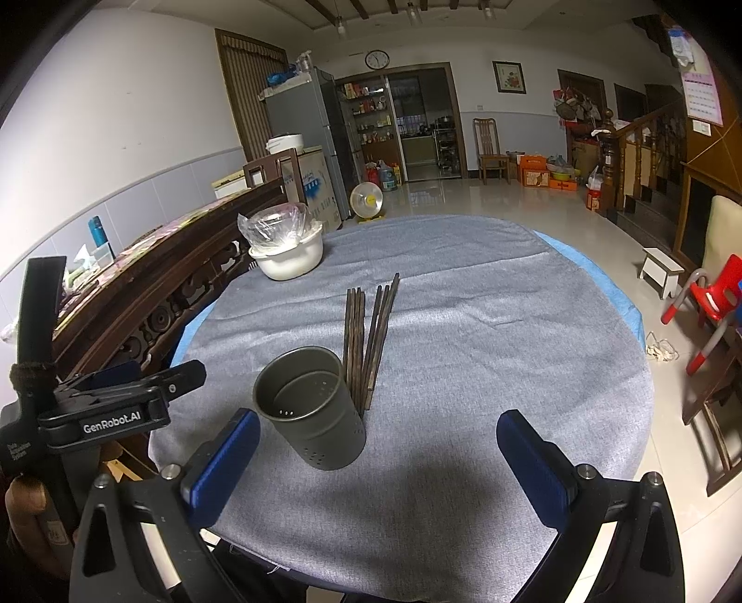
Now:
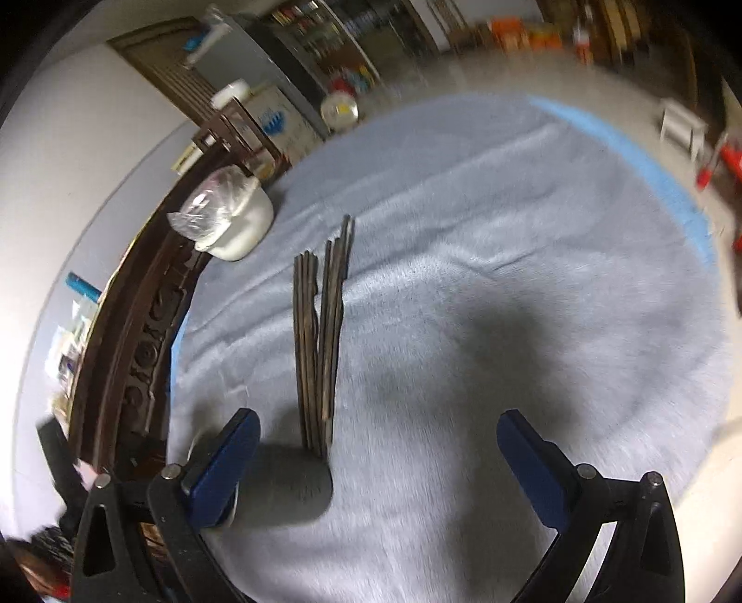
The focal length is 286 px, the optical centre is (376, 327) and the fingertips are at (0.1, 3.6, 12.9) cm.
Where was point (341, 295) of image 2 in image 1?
[388, 320]
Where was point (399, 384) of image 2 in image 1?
[428, 376]
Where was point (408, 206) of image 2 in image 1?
[440, 281]
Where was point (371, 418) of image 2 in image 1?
[406, 393]
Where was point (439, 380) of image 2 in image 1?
[458, 375]
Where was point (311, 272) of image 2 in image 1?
[362, 302]
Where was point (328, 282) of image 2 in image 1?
[380, 309]
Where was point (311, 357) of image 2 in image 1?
[360, 352]
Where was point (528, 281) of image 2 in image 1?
[516, 333]
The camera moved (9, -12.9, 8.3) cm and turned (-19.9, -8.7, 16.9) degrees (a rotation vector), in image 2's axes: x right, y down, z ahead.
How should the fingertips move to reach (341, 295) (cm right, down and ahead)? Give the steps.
In image 1: (388, 320)
Lens distortion: small
Without the rotation = (388, 320) rotated by (19.9, 8.7, -16.9) degrees = (416, 205)
Disparity in y = 205 - 295 = -90 px
Pixels from centre = 205 - 327 = -122 px
Depth = (focal length * move down - pixels from centre * move ahead) / disparity = (286 * (-12.9) - (-122) * 8.3) / (-90) = (-3689.4 - (-1012.6)) / (-90) = -2676.8 / (-90) = 29.7 cm
Right of the camera = (x - centre x) * depth / focal length = (341 - 376) * 29.7 / 286 = -3.6 cm
Down from the camera = (y - centre y) * depth / focal length = (295 - 327) * 29.7 / 286 = -3.3 cm
From the fingertips = (right, down, depth) - fingertips = (-3.6, -3.3, 29.7) - (0.1, 3.6, 12.9) = (-3.7, -6.9, 16.8) cm
If I closed now, would that point be between the fingertips? no
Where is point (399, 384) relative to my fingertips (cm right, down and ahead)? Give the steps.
In image 1: (428, 376)
Lens distortion: small
Without the rotation = (428, 376) rotated by (19.9, 8.7, -16.9) degrees = (473, 252)
Disparity in y = 252 - 384 = -132 px
Pixels from centre = 252 - 327 = -75 px
Depth = (focal length * move down - pixels from centre * move ahead) / disparity = (286 * (-12.9) - (-75) * 8.3) / (-132) = (-3689.4 - (-622.5)) / (-132) = -3066.9 / (-132) = 23.2 cm
Right of the camera ~ 1.9 cm
Down from the camera ~ 4.8 cm
From the fingertips = (right, down, depth) - fingertips = (1.9, 4.8, 23.2) - (0.1, 3.6, 12.9) = (1.8, 1.2, 10.3) cm
If I closed now, would that point be between the fingertips? no
